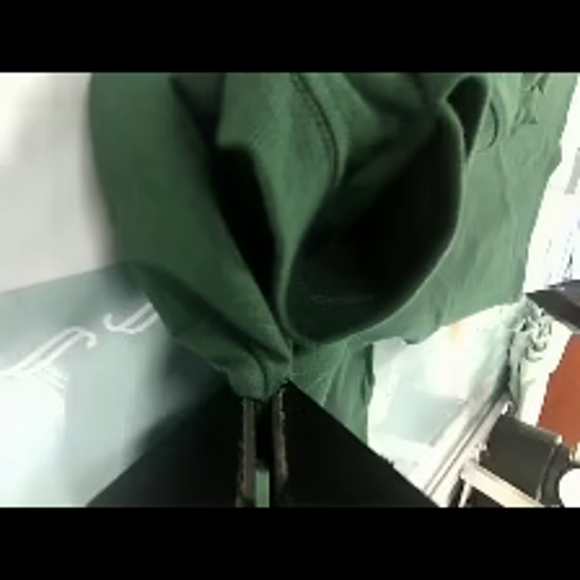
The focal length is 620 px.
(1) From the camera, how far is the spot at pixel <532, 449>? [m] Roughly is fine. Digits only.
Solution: 0.72
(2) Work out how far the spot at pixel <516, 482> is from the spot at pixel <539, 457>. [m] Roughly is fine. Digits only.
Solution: 0.04
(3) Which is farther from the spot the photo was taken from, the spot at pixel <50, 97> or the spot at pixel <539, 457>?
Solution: spot at pixel <539, 457>
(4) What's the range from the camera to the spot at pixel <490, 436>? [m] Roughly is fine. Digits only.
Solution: 0.74
